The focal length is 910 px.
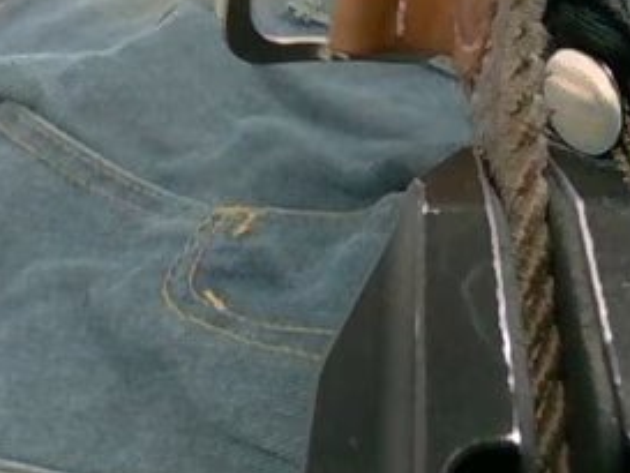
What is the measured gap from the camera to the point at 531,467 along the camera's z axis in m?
0.06

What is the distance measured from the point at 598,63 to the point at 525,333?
6.1cm

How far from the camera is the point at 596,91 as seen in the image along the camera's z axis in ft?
0.37

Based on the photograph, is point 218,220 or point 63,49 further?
point 63,49

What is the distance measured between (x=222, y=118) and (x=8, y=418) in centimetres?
10.2

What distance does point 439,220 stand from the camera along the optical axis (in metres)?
0.07

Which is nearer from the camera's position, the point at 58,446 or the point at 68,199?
the point at 58,446

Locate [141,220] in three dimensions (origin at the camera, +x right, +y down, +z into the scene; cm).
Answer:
(-4.8, -0.5, 26.0)

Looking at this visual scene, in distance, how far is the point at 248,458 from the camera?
0.19 m

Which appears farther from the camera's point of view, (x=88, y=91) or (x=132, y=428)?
(x=88, y=91)

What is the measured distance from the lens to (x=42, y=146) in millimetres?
301

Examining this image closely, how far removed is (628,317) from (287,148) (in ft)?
0.65

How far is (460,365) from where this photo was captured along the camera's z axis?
0.06m

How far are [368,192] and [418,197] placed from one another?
0.510 feet

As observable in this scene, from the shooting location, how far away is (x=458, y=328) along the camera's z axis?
0.07 m

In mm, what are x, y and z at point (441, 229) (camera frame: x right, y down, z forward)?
(10, -1, 72)

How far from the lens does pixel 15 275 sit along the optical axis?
265 mm

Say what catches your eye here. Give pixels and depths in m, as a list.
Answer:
- braided belt (511, 63): 0.082 m
